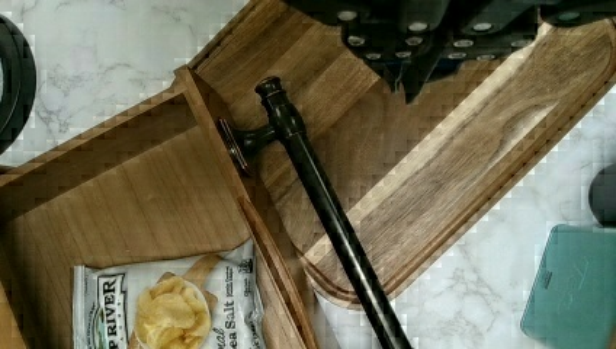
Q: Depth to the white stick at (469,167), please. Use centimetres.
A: The camera can't see the white stick from here.
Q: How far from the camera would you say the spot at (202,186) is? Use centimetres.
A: approximately 43.5 cm
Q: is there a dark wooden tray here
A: yes
